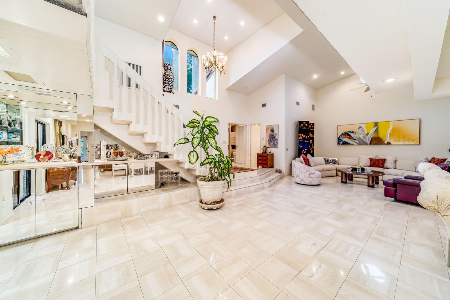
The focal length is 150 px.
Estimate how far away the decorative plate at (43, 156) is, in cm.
248.0
